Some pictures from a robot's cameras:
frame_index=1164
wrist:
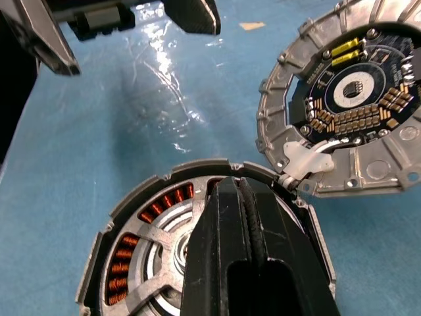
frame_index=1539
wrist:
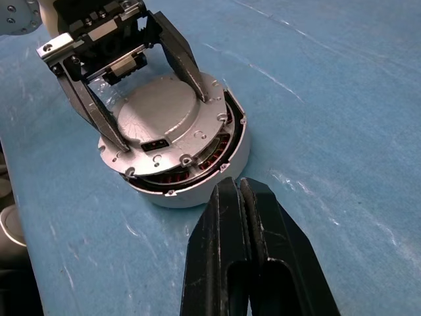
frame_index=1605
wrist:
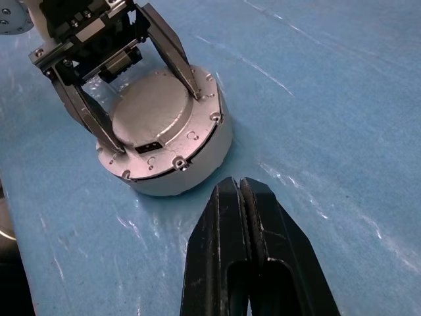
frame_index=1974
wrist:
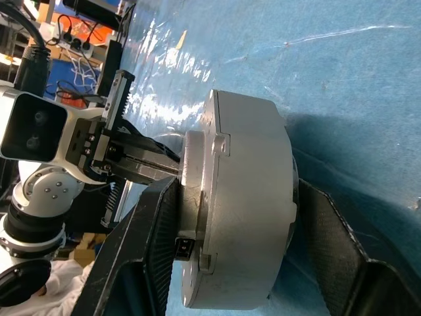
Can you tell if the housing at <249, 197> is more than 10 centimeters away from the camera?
no
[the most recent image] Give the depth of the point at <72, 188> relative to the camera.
28.0 centimeters
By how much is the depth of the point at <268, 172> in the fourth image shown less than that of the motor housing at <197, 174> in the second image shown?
7.2 centimeters
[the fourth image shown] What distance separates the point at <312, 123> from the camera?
11.2 centimeters
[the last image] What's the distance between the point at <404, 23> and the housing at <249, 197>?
7.8 centimeters
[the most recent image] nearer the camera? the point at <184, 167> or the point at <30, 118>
the point at <184, 167>
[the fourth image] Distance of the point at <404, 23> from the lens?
8.6 centimeters
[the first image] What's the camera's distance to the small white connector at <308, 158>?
10.5 centimeters
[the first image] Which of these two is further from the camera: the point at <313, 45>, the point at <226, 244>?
the point at <313, 45>
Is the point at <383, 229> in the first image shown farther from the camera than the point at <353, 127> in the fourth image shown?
yes
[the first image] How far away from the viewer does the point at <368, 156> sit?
9.2 centimeters
